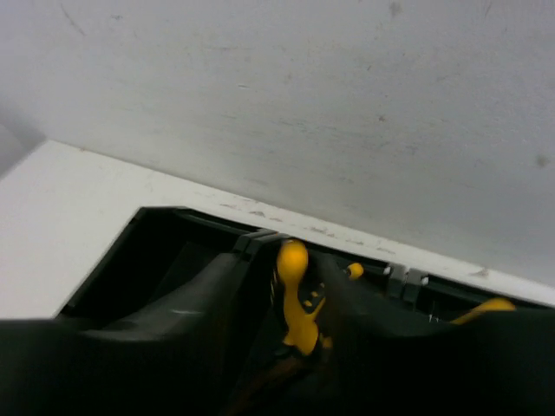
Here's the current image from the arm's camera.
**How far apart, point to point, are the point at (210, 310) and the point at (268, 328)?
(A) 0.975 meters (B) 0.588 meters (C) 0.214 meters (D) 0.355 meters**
C

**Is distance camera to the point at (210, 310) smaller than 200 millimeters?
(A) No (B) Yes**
B

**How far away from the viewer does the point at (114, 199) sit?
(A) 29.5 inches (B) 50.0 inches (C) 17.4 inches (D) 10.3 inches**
C

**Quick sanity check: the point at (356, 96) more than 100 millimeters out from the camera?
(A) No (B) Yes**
B

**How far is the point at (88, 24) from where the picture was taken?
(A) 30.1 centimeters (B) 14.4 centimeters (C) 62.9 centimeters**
A

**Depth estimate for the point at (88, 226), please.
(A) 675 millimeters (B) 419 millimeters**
B

